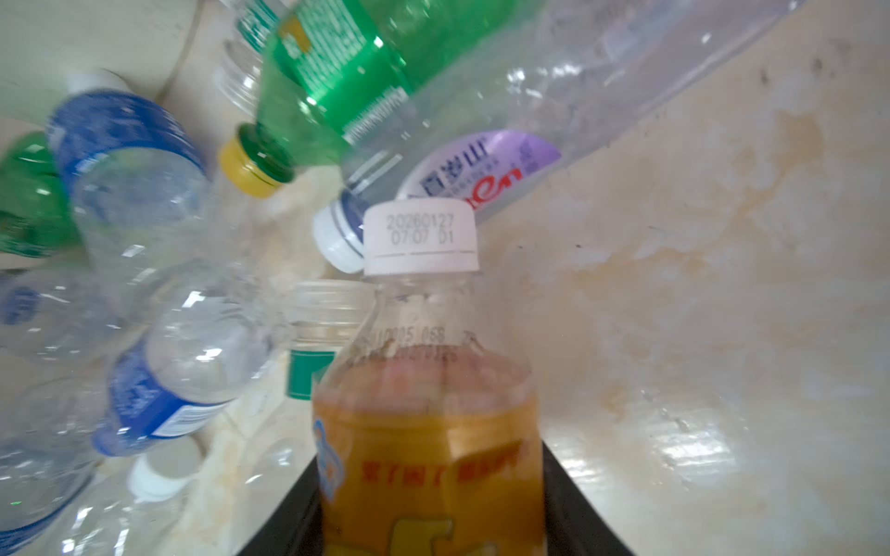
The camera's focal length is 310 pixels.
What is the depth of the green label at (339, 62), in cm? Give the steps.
True size ≈ 3.4 cm
Edge pixels: (305, 89), (378, 33)
Size in pixels = √((378 − 305)² + (89 − 33)²) = 92 px
Distance = focal length × true size ÷ size in pixels = 310 × 3.4 ÷ 92 = 11.5 cm
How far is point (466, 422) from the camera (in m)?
0.059
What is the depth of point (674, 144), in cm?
12.6
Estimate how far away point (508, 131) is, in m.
0.100
